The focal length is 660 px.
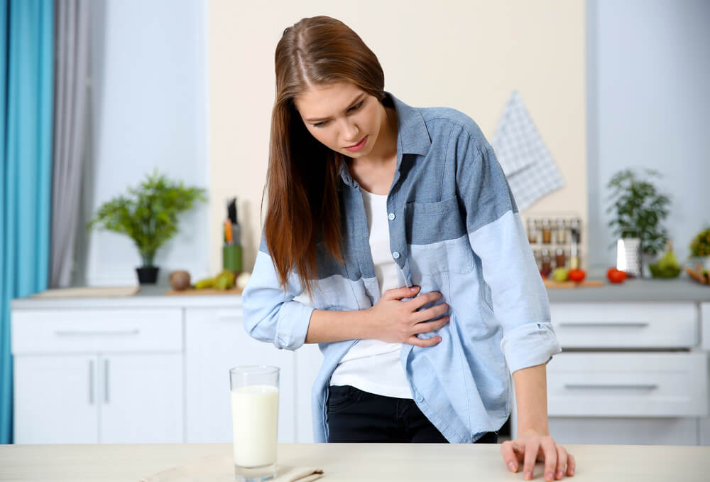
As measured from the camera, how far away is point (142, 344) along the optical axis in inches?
98.2

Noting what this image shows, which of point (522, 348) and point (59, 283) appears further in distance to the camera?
point (59, 283)

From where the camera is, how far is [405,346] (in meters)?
1.19

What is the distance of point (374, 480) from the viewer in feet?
2.69

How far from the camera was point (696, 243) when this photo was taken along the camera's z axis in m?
2.83

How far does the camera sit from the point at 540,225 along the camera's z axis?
114 inches

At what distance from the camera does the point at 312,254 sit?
1.22 meters

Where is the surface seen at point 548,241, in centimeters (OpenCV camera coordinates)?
(83, 0, 284)

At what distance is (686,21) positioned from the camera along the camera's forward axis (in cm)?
299

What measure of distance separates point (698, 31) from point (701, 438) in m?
1.78

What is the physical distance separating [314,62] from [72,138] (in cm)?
224

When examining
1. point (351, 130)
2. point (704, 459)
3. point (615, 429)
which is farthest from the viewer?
point (615, 429)

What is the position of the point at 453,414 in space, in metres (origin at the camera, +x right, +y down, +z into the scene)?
(0.17, 0.31, 1.17)

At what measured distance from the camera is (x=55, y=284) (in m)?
2.89

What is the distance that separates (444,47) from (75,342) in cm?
196

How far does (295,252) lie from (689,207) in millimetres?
2442

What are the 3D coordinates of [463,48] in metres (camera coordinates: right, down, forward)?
(0.48, -0.85, 2.94)

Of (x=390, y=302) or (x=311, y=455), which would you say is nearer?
(x=311, y=455)

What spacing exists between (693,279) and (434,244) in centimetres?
204

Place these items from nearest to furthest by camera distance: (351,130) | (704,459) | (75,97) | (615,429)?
(704,459) < (351,130) < (615,429) < (75,97)

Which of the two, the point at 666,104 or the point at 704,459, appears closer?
the point at 704,459

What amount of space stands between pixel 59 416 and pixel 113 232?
0.90 metres

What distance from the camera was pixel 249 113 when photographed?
118 inches
